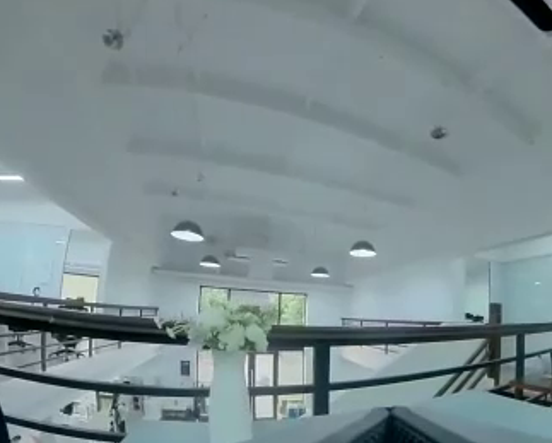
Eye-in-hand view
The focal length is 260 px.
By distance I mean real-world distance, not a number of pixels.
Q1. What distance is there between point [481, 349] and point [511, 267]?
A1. 241.1 centimeters

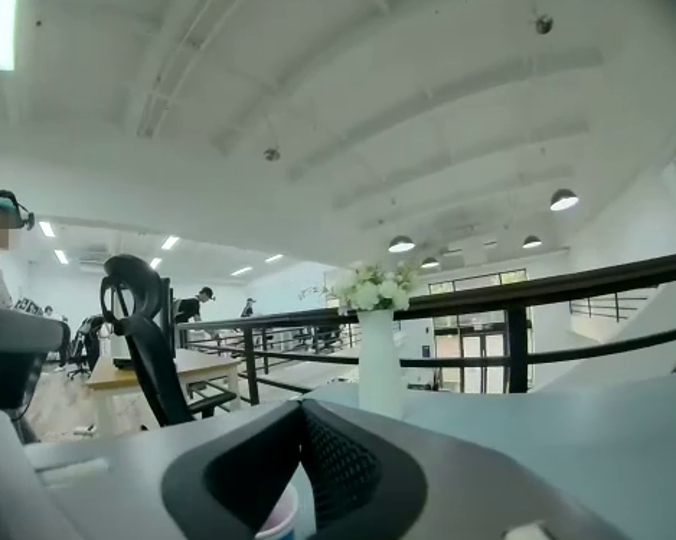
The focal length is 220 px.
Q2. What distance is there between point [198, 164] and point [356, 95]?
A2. 233.7 centimeters

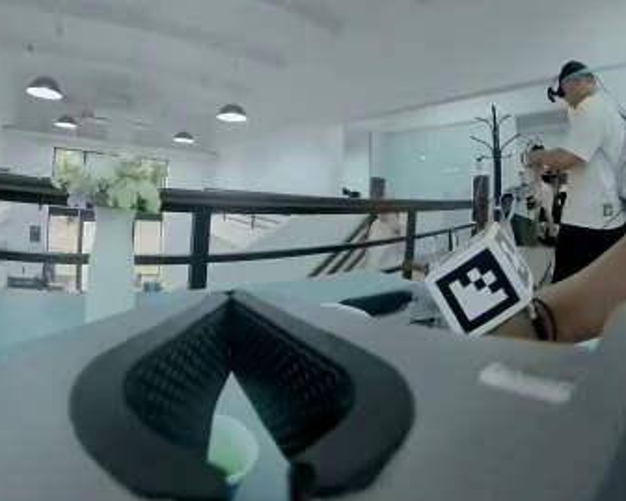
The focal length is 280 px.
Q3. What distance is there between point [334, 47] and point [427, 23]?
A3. 157.3 centimeters

